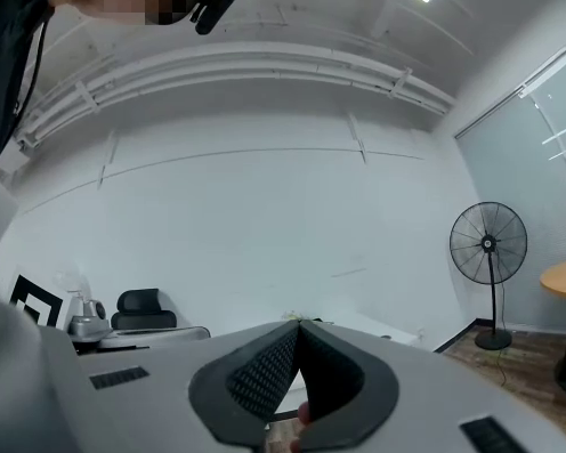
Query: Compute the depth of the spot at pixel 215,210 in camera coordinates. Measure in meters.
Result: 1.270 meters
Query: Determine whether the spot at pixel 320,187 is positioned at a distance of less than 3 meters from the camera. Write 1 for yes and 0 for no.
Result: 1
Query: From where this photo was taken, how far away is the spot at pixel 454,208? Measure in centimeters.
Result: 155.0 centimeters
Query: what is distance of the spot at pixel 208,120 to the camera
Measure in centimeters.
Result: 152.1 centimeters
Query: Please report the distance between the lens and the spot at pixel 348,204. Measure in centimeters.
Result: 139.2 centimeters
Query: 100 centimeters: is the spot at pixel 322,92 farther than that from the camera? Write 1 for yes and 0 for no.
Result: 1
